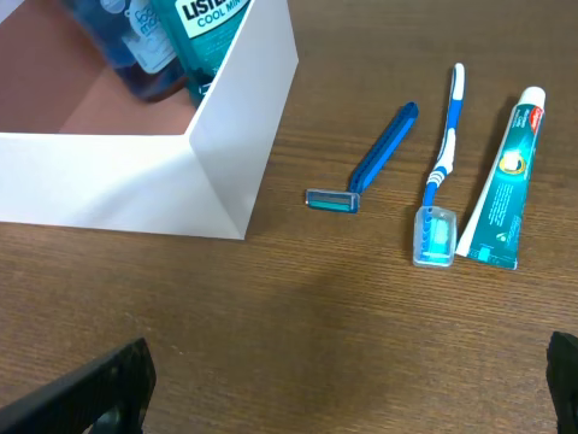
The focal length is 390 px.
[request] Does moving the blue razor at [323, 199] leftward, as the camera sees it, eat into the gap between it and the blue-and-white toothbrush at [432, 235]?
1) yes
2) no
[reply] 2)
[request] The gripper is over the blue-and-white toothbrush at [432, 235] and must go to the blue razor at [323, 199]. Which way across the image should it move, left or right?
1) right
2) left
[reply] 2)
